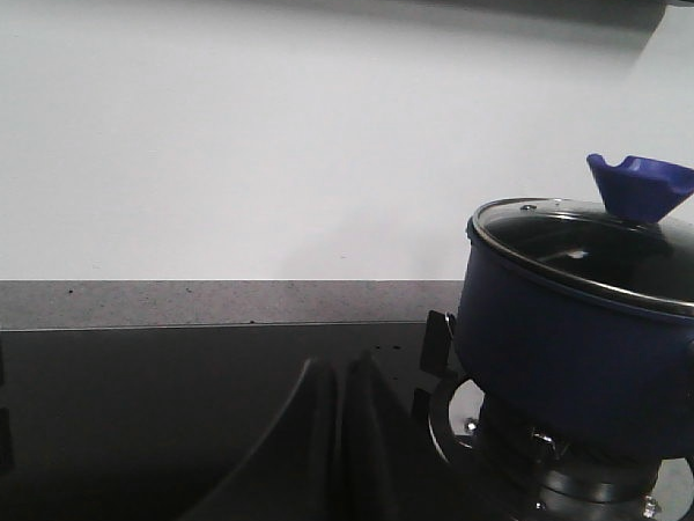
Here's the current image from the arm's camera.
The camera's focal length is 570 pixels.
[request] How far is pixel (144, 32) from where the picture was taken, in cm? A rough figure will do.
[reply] Looks like 46 centimeters.
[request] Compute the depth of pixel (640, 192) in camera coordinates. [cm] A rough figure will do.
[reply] 29 centimeters or so.
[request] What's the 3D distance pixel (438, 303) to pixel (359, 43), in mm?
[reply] About 258 millimeters apart.
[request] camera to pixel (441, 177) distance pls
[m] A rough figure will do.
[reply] 0.58 meters from the camera.
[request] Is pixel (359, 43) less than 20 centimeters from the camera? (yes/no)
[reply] no
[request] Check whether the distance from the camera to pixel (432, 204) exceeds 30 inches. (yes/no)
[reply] no
